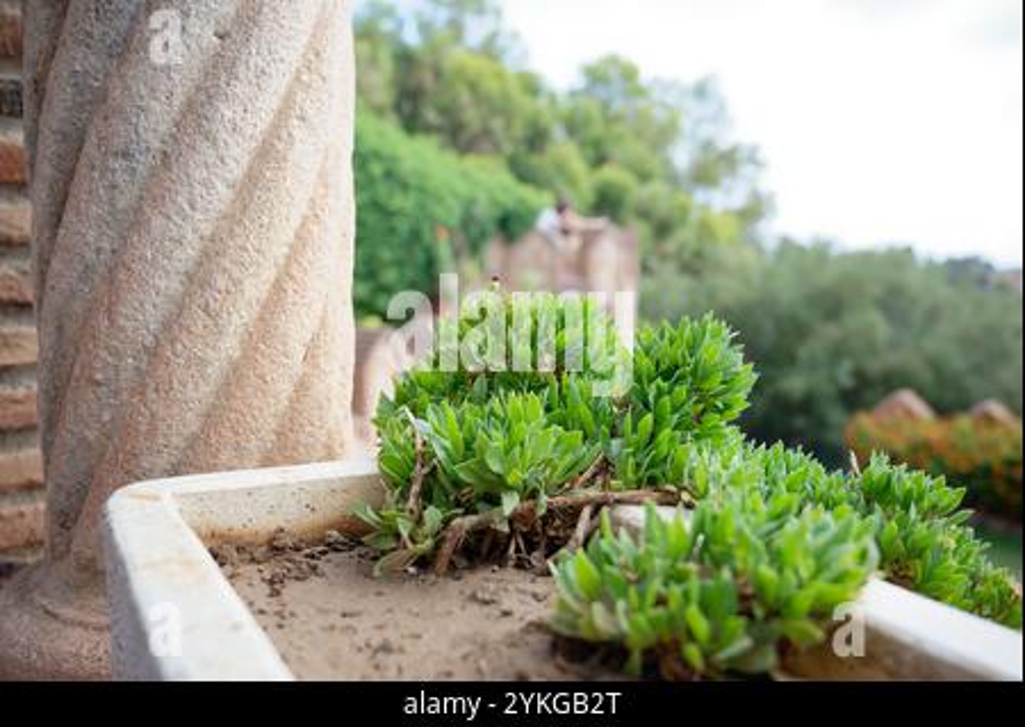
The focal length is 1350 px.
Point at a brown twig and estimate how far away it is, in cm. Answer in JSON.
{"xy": [417, 475], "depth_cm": 81.6}
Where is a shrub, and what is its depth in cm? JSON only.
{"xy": [657, 452], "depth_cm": 82.1}
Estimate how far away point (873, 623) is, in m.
0.651
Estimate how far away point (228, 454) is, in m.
0.906
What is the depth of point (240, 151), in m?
0.881
